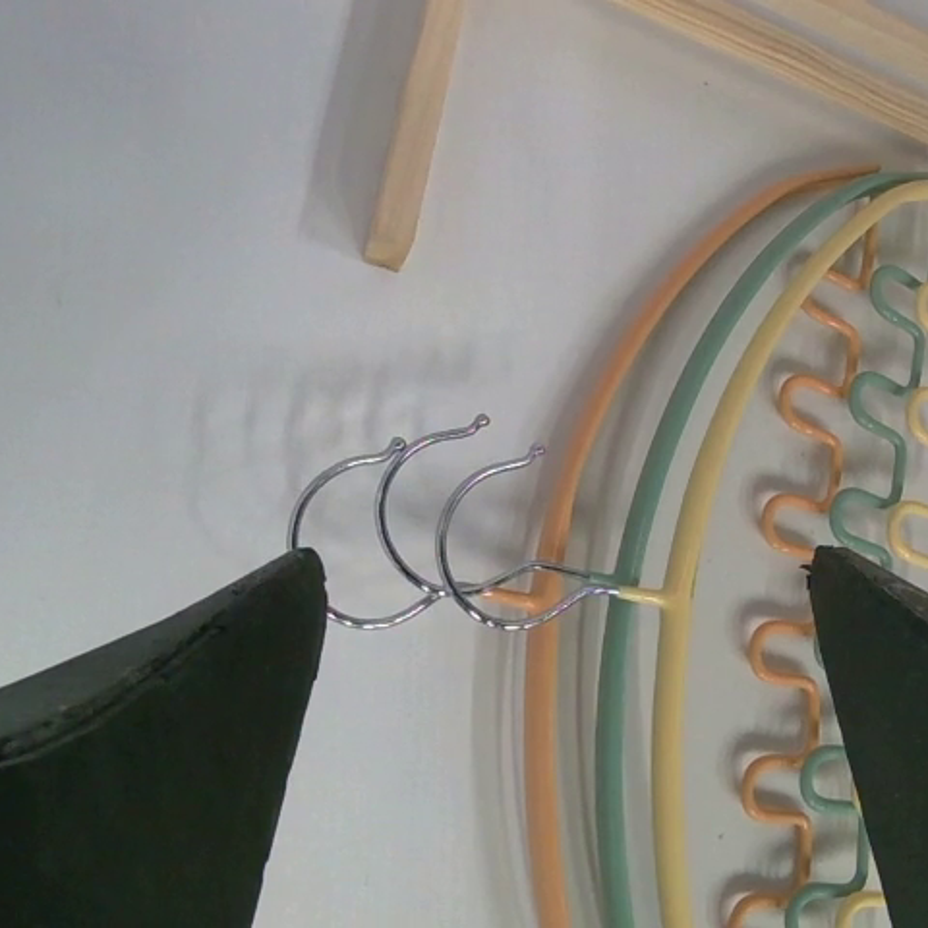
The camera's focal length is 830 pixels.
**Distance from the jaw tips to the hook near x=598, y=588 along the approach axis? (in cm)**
5.8 cm in the pointing direction.

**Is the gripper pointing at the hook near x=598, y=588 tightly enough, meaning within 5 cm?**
nope

